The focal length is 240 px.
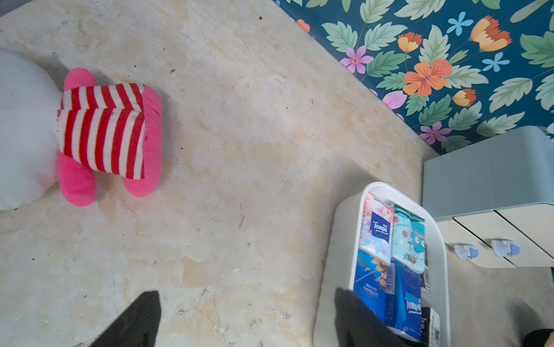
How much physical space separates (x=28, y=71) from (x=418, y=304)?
18.15 inches

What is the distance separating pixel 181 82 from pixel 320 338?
1.136 feet

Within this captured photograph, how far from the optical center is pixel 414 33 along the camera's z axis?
18.04 inches

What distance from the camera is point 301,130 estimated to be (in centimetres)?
39.4

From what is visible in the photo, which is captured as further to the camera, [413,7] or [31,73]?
[413,7]

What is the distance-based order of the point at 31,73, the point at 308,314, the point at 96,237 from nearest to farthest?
the point at 31,73 → the point at 96,237 → the point at 308,314

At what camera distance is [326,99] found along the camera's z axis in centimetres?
44.9

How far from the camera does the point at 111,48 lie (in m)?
0.276

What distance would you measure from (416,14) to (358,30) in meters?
0.093

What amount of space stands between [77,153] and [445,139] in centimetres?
70.1

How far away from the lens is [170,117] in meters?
0.289

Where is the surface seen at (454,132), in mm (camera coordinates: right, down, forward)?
(397, -87, 581)

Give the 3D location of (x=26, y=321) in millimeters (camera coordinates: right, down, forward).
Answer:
(-208, 115, 178)

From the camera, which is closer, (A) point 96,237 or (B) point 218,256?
(A) point 96,237

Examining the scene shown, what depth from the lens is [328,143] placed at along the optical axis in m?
0.417

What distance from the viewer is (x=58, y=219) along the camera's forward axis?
205mm

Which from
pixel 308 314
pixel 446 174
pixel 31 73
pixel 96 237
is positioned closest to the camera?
pixel 31 73

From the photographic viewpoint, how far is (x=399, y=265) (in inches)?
12.66

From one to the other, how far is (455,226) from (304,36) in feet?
1.399

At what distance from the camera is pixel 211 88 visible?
331mm

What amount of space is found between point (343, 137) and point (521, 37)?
30.9 cm

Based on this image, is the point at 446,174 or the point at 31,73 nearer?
the point at 31,73

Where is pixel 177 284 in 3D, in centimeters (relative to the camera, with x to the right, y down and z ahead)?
(-10.5, 10.9, 24.2)
